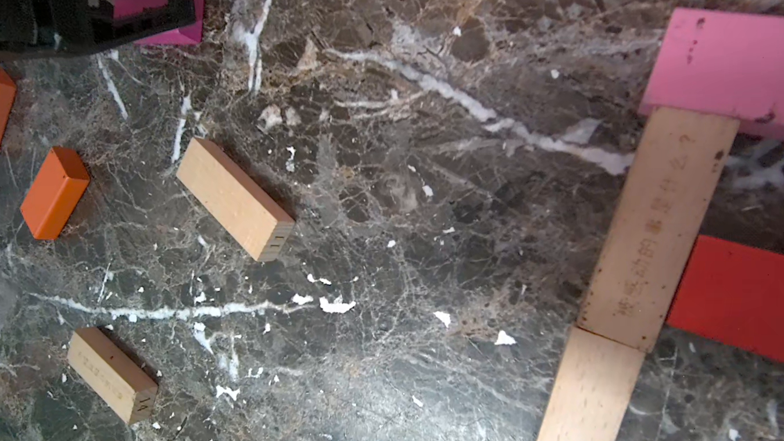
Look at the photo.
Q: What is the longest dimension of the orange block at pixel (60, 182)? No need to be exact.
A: My estimate is 7 centimeters.
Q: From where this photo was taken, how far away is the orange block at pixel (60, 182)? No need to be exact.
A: Looks like 27 centimeters.
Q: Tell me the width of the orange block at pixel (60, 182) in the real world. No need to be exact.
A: Probably around 3 centimeters.
